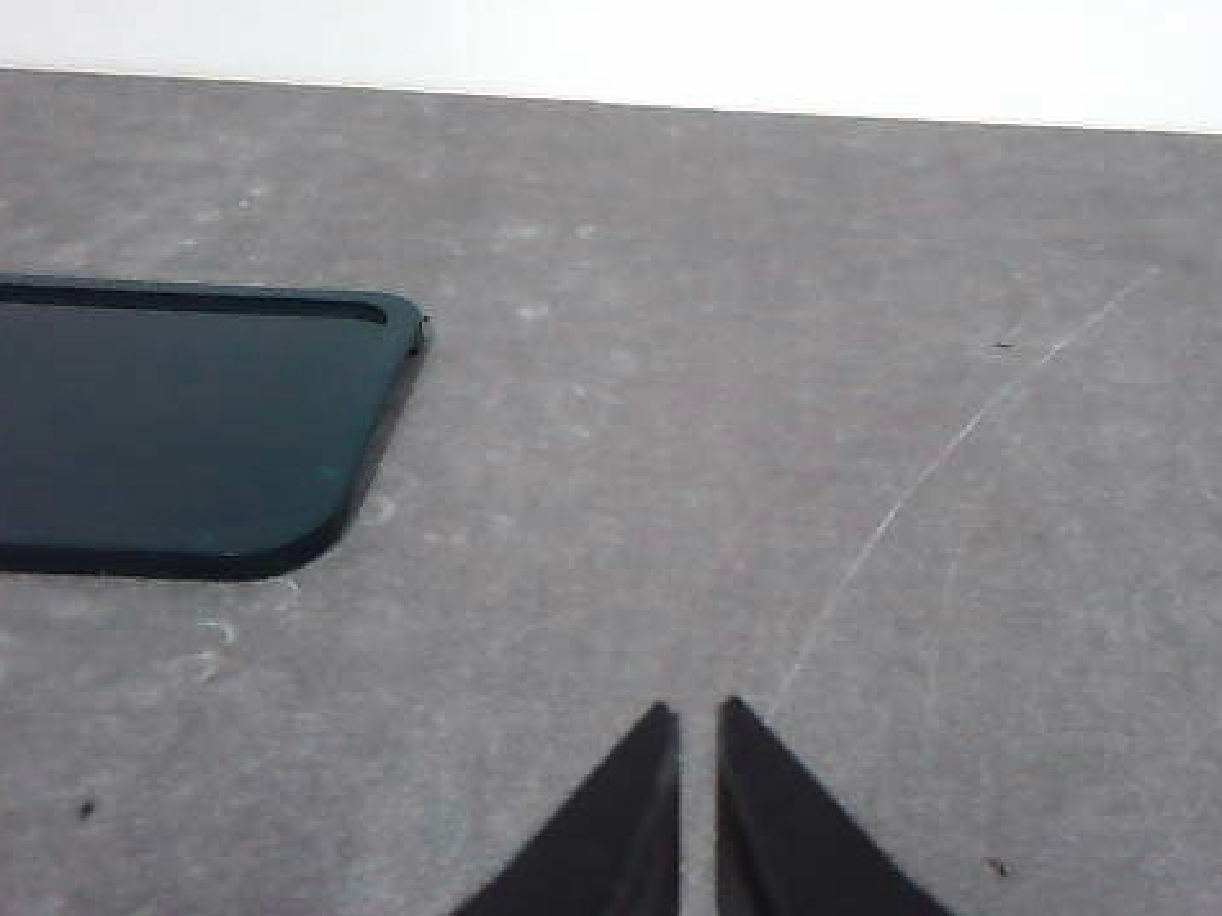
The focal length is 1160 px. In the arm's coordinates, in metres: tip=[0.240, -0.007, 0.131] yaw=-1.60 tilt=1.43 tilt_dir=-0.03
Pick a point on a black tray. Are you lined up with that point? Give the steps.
Black tray: at (109, 418)
Where the gripper would land, going straight down: below the image
Gap right in the image ≈ -0.183 m
Gap up in the image ≈ 0.231 m
Image right, in the arm's axes = (cos(yaw), sin(yaw)) = (cos(-1.60), sin(-1.60)) = (-0.029, -1.000)
Image up, in the arm's axes = (-sin(yaw), cos(yaw)) = (1.000, -0.029)
Move = gap right × image right + gap up × image up = -0.183 × (-0.029, -1.000) + 0.231 × (1.000, -0.029) = (0.236, 0.176) m
New position = tip + move = (0.240, -0.007) + (0.236, 0.176) = (0.476, 0.169) m
Distance to move = √(0.236² + 0.176²) = 0.294 m
Lined up (within 0.02 m)? 0.294 ≥ 0.02, so no
